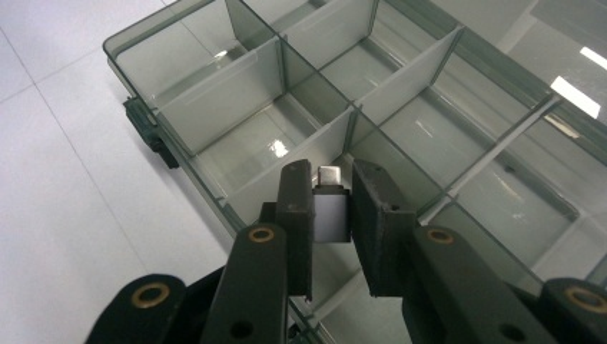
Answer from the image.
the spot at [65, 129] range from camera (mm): 171
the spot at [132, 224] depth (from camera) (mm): 150
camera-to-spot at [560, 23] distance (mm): 188
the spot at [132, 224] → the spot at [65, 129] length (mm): 72
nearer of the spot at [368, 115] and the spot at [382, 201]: spot at [382, 201]
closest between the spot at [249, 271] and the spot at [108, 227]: spot at [249, 271]
